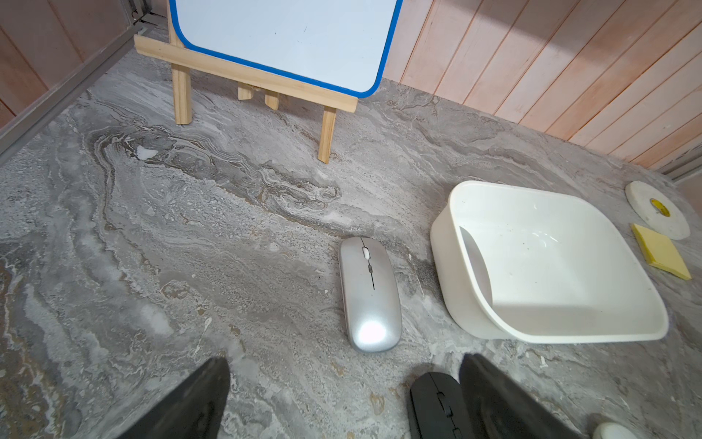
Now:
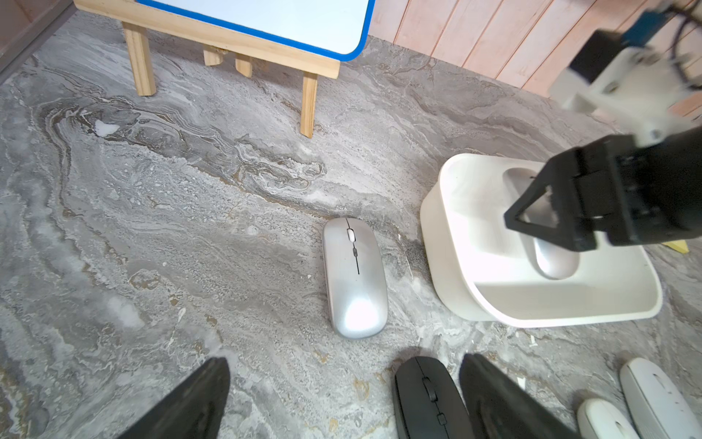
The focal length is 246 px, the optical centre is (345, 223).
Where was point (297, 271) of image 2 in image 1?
[315, 286]
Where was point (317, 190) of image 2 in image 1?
[333, 211]
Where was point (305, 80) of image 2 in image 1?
[325, 114]
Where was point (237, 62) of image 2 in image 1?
[266, 97]
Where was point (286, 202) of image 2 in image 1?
[305, 221]
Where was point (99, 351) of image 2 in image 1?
[131, 355]
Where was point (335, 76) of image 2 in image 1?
[353, 110]
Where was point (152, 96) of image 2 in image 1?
[187, 126]
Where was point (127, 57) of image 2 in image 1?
[167, 92]
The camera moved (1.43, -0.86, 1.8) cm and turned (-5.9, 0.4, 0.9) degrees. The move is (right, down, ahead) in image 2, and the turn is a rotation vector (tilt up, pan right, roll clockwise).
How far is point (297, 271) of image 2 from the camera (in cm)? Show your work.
In image 1: (315, 286)
Lens distortion: small
Corrected for the turn = (315, 286) rotated by (5.9, -0.4, -0.9) degrees = (315, 260)
Disparity in x = 315 − 297 = 18 px
Pixels from centre = 315 − 345 = -30 px
Depth = (focal length × move right − pixels from centre × move ahead) / disparity = (246 × 1.43 − (-30) × 1.8) / 18 = (351.78 − (-54)) / 18 = 405.78 / 18 = 22.5 cm
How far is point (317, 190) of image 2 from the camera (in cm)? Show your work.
In image 1: (333, 211)
Lens distortion: small
Corrected for the turn = (333, 211) rotated by (5.9, -0.4, -0.9) degrees = (331, 186)
Disparity in x = 331 − 317 = 14 px
Pixels from centre = 331 − 345 = -14 px
Depth = (focal length × move right − pixels from centre × move ahead) / disparity = (246 × 1.43 − (-14) × 1.8) / 14 = (351.78 − (-25.2)) / 14 = 376.98 / 14 = 26.9 cm
